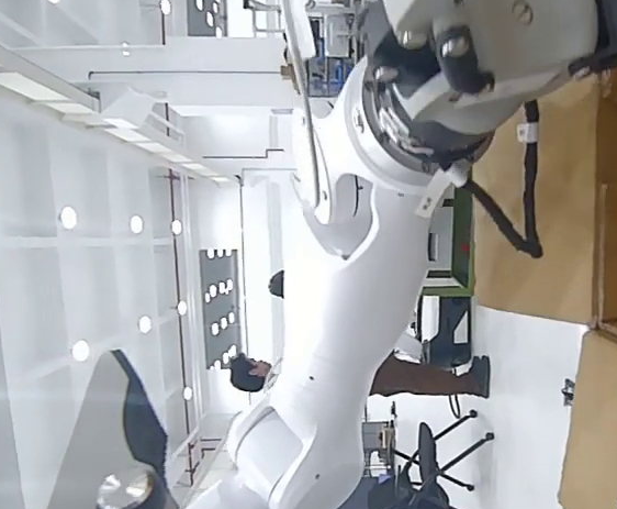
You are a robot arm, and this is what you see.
Estimate how far from the lens the spot at pixel (254, 203) is.
Answer:
roughly 21.8ft
Report the depth value at the spot at pixel (421, 175).
Answer:
roughly 0.9ft
depth check: the spot at pixel (30, 190) vs the spot at pixel (208, 11), which is farther
Answer:
the spot at pixel (208, 11)
